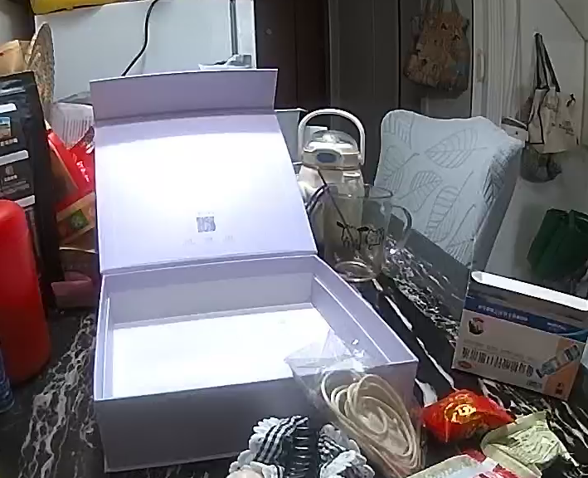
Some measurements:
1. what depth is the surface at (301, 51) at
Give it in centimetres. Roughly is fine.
393 centimetres.
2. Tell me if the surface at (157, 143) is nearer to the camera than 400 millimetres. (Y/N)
N.
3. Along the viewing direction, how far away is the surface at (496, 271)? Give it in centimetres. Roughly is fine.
233 centimetres.
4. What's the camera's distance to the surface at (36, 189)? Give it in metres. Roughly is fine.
0.48 metres.
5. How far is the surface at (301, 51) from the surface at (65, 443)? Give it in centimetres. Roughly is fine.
399 centimetres.
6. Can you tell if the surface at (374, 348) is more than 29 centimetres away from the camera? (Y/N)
Y.
